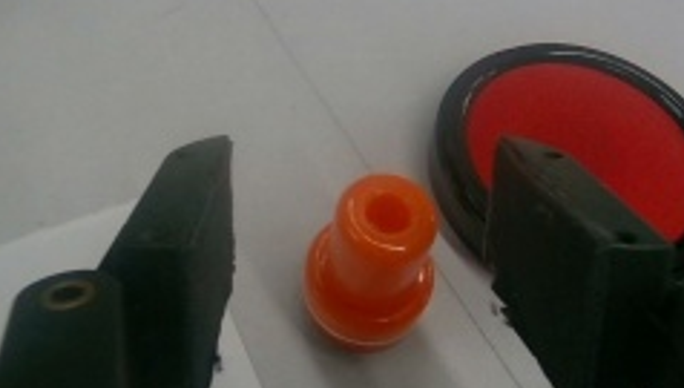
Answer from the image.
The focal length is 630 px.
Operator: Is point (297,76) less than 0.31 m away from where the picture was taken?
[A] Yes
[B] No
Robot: A
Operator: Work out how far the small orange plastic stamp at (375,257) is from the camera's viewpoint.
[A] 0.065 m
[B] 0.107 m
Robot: B
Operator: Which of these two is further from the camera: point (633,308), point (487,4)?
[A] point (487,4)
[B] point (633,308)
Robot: A
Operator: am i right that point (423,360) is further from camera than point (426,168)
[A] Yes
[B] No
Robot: B
